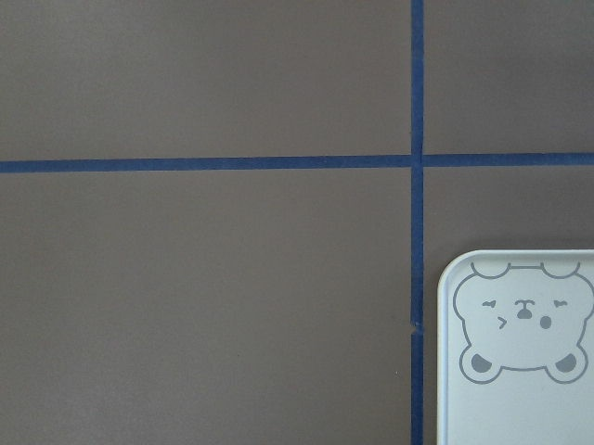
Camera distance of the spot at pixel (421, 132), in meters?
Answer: It's about 0.347 m away.
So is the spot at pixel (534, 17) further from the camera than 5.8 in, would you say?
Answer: Yes.
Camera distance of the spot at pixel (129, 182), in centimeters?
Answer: Roughly 35.9 cm.
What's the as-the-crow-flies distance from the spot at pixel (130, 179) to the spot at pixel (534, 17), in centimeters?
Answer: I get 35.0 cm.
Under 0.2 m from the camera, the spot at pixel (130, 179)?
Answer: No.
